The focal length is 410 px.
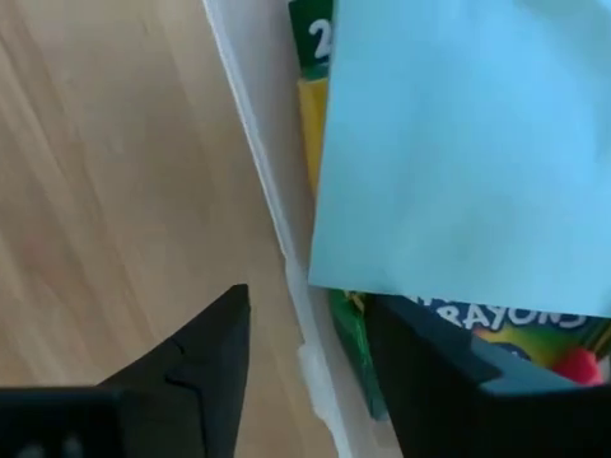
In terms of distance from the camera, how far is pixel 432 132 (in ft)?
0.284

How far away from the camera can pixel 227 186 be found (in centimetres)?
12.2

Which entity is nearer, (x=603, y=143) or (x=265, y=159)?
(x=603, y=143)

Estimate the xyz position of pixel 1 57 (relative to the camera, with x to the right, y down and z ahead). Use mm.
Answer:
(-82, -46, 105)

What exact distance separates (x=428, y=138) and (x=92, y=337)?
127mm

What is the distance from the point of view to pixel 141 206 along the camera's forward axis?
0.123 metres

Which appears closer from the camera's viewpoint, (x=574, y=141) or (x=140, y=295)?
(x=574, y=141)

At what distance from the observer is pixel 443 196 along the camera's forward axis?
0.091 metres

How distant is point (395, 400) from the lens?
3.49 inches

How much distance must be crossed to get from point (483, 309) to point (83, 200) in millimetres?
116

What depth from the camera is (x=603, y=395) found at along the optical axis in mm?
41

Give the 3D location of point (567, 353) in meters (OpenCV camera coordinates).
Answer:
(0.064, 0.031, 0.106)

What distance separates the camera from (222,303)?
90 mm

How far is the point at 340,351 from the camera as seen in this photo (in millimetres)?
147

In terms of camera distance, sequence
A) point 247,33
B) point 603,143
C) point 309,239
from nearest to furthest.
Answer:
point 603,143 < point 247,33 < point 309,239

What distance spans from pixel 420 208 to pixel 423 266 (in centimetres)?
1.4

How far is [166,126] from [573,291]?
11.0 cm

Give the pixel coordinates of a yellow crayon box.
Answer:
(458, 323)
